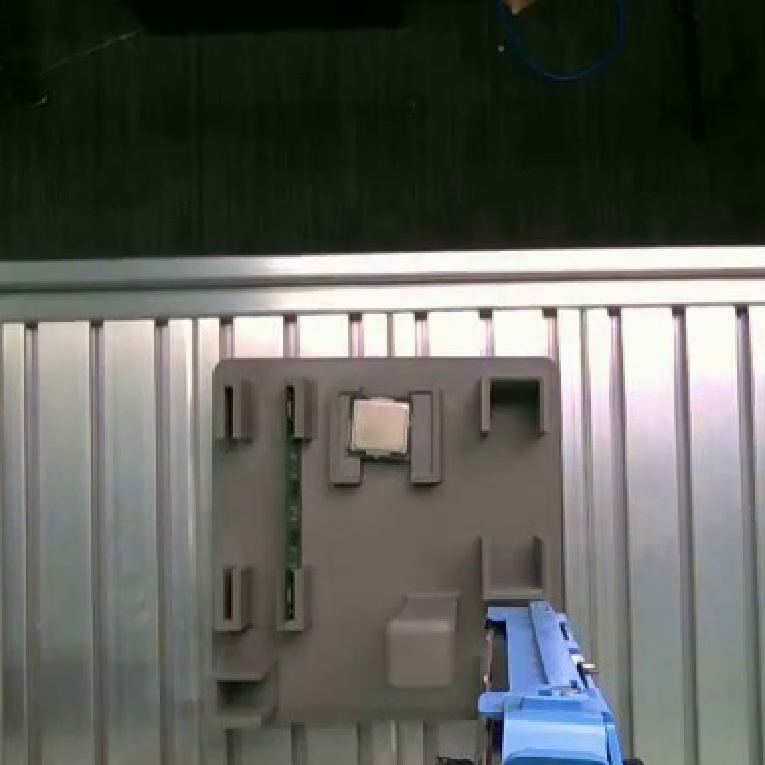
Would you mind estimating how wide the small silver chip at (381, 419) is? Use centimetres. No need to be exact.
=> 3 centimetres
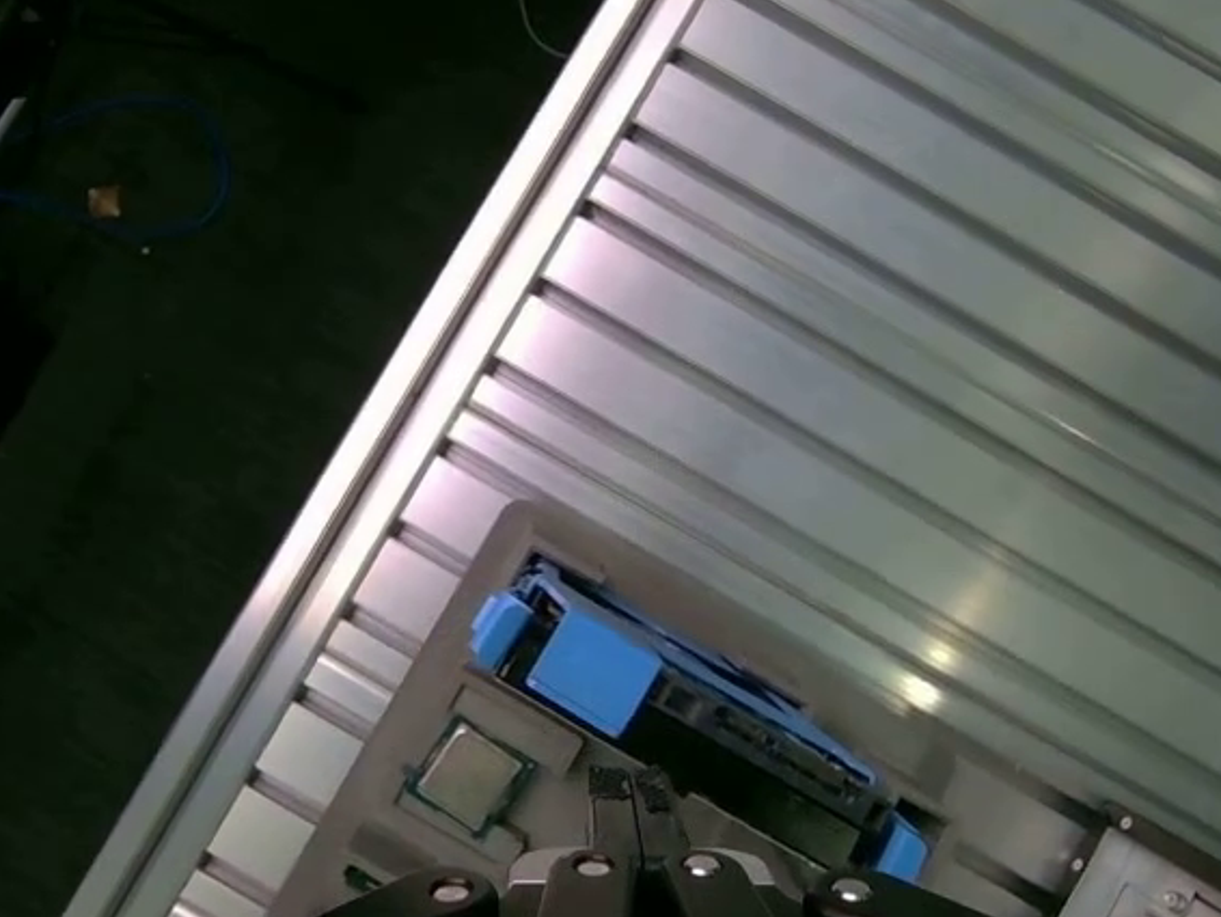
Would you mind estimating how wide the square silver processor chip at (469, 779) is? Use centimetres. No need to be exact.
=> 3 centimetres
